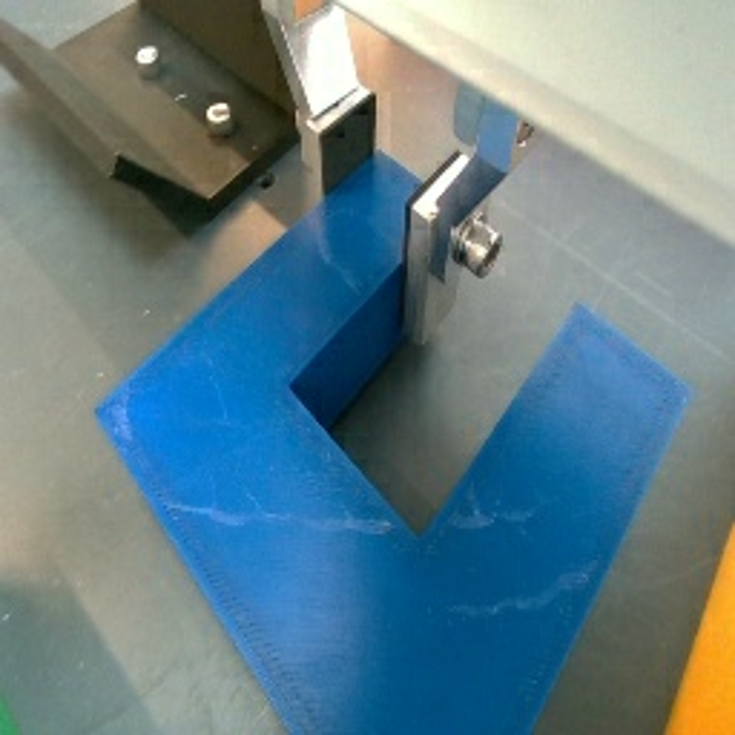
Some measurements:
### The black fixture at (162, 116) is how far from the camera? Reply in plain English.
Somewhere near 19.3 cm.

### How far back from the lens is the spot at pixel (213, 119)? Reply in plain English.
I'd say 18.2 cm.

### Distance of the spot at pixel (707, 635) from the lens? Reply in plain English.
It's about 11.3 cm away.

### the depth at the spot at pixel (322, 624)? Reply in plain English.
8.6 cm, roughly.

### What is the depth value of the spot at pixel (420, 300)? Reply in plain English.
Around 12.9 cm.

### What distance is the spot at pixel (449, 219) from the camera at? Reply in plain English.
About 11.6 cm.

